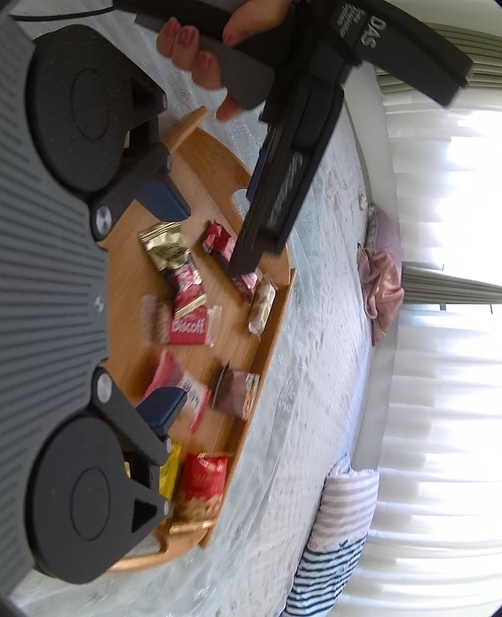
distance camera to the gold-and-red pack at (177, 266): 21.1 cm
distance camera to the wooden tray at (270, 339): 34.8 cm
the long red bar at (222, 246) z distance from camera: 25.8 cm
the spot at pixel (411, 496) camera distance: 105.8 cm
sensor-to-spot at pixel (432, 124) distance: 74.8 cm
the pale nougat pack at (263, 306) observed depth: 32.8 cm
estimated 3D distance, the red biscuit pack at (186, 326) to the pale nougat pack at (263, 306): 11.8 cm
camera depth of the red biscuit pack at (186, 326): 23.0 cm
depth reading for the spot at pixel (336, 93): 9.7 cm
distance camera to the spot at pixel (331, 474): 87.1 cm
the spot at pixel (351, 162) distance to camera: 90.7 cm
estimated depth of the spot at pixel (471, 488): 91.8 cm
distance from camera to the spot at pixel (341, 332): 80.2 cm
